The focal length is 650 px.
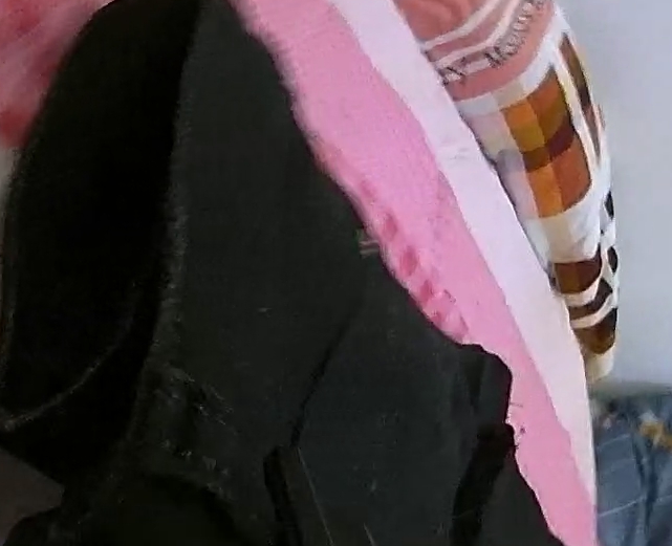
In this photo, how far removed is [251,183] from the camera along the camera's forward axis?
0.483ft

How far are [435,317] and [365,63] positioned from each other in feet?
0.544

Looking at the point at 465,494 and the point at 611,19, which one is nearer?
the point at 465,494

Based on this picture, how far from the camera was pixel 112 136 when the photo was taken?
0.428ft

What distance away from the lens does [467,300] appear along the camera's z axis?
1.467 ft

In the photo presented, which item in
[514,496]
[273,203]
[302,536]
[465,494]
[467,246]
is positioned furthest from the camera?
[467,246]

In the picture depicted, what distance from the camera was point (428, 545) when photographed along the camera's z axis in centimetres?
26.2

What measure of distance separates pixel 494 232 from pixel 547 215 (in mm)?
164

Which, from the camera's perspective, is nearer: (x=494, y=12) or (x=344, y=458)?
(x=344, y=458)

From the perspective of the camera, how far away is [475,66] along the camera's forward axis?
1.863 ft

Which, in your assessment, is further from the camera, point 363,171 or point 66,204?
point 363,171

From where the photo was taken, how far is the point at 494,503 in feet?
1.097

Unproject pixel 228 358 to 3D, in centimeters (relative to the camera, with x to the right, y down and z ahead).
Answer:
(-2.3, 1.8, 13.6)

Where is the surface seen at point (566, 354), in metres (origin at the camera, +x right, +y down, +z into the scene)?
(0.300, 0.100, 0.792)

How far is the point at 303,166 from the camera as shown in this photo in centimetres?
17.6

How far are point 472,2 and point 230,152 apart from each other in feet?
1.544

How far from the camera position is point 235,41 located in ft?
0.479

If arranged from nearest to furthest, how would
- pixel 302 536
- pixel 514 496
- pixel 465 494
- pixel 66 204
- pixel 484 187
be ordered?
1. pixel 302 536
2. pixel 66 204
3. pixel 465 494
4. pixel 514 496
5. pixel 484 187

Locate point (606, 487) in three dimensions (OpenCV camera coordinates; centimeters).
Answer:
(48.7, 35.8, 101.4)

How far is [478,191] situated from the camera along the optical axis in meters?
0.577

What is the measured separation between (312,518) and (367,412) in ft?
0.385

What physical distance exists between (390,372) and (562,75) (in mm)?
497

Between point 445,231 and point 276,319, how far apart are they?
301mm
